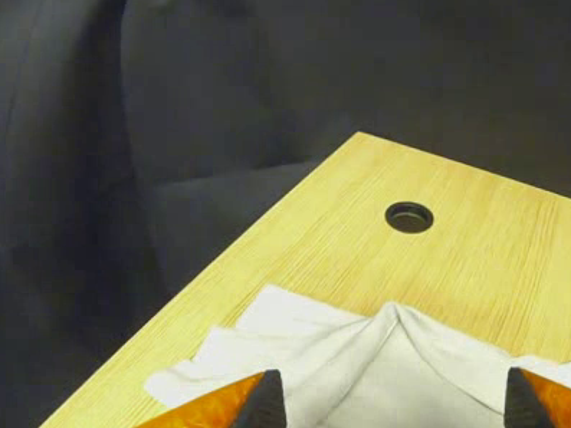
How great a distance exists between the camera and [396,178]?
9.08 inches

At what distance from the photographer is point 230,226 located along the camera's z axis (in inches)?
11.22

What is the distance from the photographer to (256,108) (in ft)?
0.81

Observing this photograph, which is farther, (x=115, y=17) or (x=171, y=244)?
(x=171, y=244)

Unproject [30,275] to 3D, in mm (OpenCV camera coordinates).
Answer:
(-150, 40, 236)

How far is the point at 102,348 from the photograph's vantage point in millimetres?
287

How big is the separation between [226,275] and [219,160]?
3.99 inches

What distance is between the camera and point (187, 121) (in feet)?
0.80

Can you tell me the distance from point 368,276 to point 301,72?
0.414ft

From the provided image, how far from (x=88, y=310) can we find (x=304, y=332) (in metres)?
0.17

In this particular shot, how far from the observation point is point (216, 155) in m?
0.26

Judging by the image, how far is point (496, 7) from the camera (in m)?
0.17

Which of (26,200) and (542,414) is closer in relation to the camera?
(542,414)

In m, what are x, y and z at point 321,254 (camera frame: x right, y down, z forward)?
(0.015, 0.019, 0.191)

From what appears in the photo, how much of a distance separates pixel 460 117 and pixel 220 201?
0.488 feet

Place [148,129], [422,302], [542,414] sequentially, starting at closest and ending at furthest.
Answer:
[542,414] → [422,302] → [148,129]

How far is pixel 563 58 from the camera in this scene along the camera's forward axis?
0.539 feet

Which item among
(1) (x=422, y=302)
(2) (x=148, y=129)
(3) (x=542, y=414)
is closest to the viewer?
(3) (x=542, y=414)

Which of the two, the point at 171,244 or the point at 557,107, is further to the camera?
the point at 171,244

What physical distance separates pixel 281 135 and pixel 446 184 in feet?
0.32

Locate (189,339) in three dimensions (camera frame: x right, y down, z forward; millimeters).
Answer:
(-37, 51, 160)

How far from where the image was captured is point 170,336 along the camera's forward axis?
0.16 metres

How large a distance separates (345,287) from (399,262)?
27 mm
